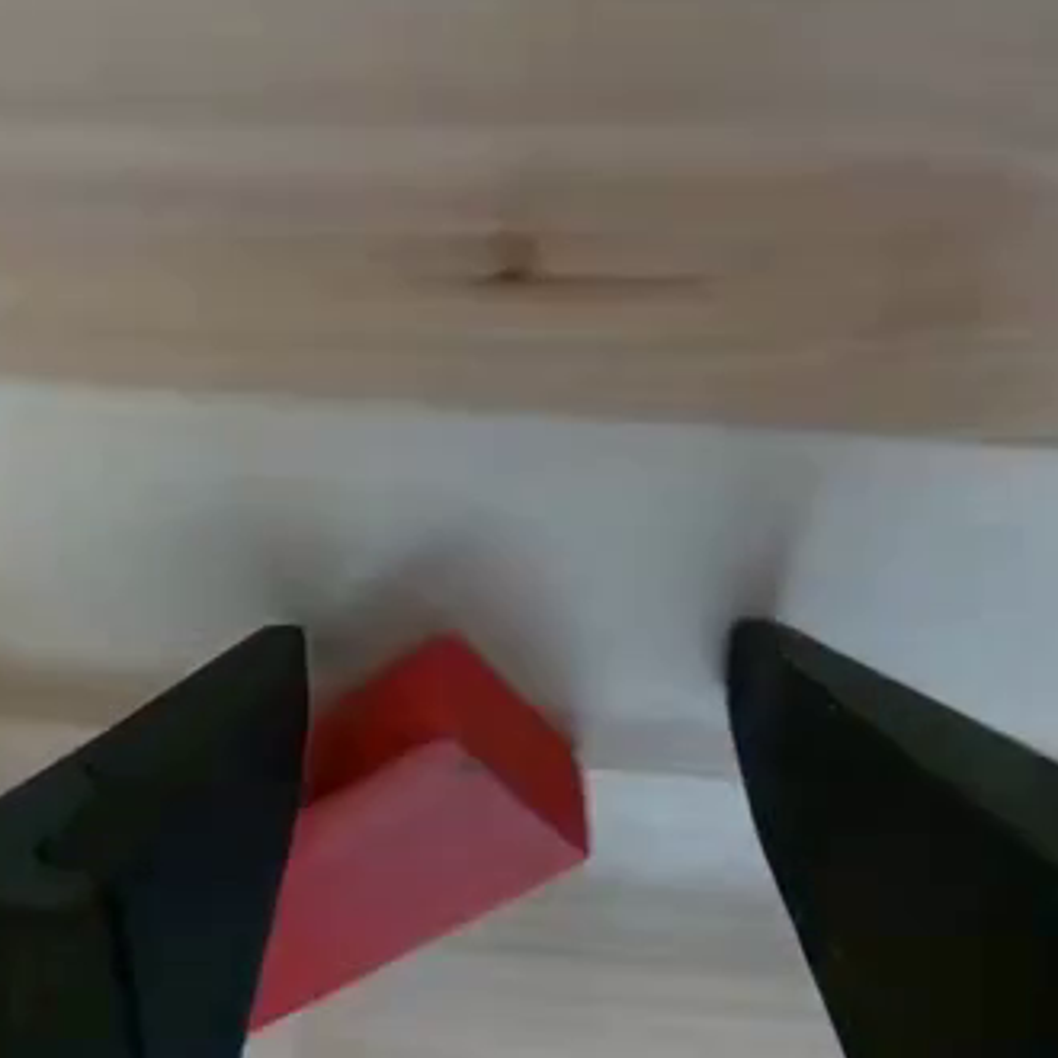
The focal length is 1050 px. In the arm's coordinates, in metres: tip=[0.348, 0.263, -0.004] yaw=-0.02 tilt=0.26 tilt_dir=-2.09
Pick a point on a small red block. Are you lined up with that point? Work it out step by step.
Small red block: at (424, 803)
Spot straight below the gripper: (529, 671)
Offset right in the picture ≈ -0.009 m
Offset up in the picture ≈ -0.006 m
Picture right, in the arm's axes = (cos(yaw), sin(yaw)) = (cos(-0.02), sin(-0.02)) = (1.000, -0.020)
Picture up, in the arm's axes = (-sin(yaw), cos(yaw)) = (0.020, 1.000)
Move = offset right · picture right + offset up · picture up = -0.009 · (1.000, -0.020) + (-0.006) · (0.020, 1.000) = (-0.009, -0.006) m
Goal = tip + move = (0.348, 0.263) + (-0.009, -0.006) = (0.339, 0.257) m
Distance to move = √((-0.009)² + (-0.006)²) = 0.011 m
Lined up (within 0.02 m)? 0.011 < 0.02, so yes
